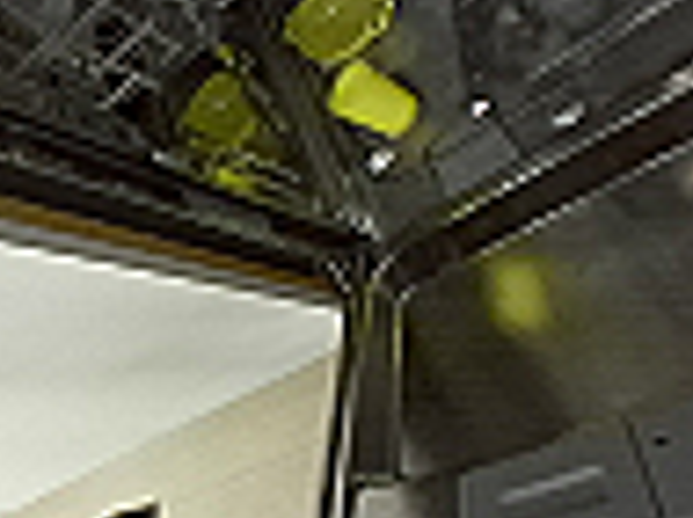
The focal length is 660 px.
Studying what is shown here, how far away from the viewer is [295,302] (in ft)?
2.413

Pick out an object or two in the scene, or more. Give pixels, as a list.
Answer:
- lowered door (674, 288)

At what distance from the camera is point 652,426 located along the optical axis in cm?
36.5

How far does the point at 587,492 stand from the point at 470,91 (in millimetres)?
629

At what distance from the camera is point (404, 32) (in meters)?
0.945

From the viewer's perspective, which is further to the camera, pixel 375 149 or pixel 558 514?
pixel 375 149

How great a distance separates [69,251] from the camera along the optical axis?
1.587 ft

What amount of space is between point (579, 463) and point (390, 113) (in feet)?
1.848

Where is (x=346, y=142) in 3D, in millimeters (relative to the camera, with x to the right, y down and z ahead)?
(-2, -159, 897)

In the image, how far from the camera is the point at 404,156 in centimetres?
90.4

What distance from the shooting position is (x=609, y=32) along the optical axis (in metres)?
0.832

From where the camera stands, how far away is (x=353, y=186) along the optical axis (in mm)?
889

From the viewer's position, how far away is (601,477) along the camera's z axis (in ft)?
1.178

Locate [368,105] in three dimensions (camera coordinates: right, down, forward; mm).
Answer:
(25, -188, 812)

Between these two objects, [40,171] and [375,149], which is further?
[375,149]

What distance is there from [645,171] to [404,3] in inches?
17.55

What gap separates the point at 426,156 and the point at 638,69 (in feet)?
0.846

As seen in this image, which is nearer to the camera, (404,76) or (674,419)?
(674,419)
